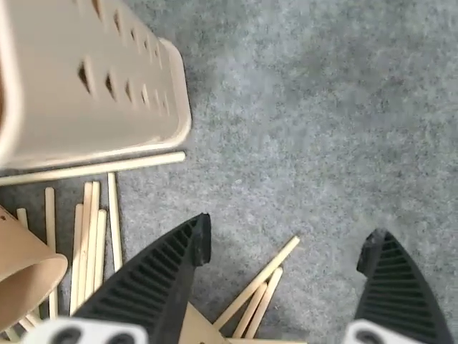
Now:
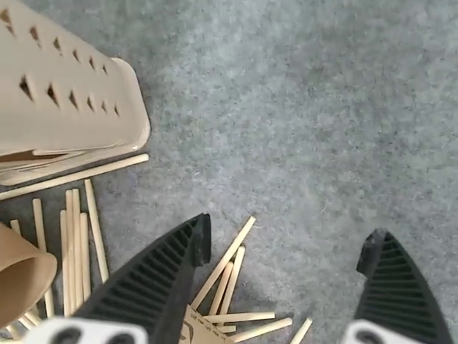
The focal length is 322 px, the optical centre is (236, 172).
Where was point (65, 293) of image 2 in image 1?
[73, 296]
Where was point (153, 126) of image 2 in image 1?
[195, 122]
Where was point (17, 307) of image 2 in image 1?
[18, 308]
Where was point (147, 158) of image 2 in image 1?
[182, 157]
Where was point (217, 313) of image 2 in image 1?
[243, 336]
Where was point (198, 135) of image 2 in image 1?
[245, 137]
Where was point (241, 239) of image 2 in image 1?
[280, 260]
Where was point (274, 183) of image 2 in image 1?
[325, 202]
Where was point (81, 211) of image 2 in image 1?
[100, 208]
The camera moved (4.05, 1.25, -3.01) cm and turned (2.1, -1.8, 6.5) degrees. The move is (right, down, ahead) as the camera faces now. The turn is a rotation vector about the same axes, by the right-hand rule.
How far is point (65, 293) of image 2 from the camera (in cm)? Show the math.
In image 1: (73, 296)
Lens distortion: small
Corrected for the turn = (73, 296) rotated by (-2.1, 1.8, -6.5) degrees = (99, 325)
Shift in x = 99 - 65 = 34 px
Pixels from centre = 99 - 236 = -137 px
Depth = (focal length * move right - pixels from centre * move ahead) / shift = (322 * 4.05 - (-137) * (-3.01)) / 34 = (1304.1 - 412.37) / 34 = 891.73 / 34 = 26.2 cm
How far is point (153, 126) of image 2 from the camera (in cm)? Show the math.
In image 1: (195, 122)
Lens distortion: small
Corrected for the turn = (195, 122) rotated by (-2.1, 1.8, -6.5) degrees = (201, 139)
Shift in x = 201 - 153 = 48 px
Pixels from centre = 201 - 236 = -35 px
Depth = (focal length * move right - pixels from centre * move ahead) / shift = (322 * 4.05 - (-35) * (-3.01)) / 48 = (1304.1 - 105.35) / 48 = 1198.75 / 48 = 25.0 cm
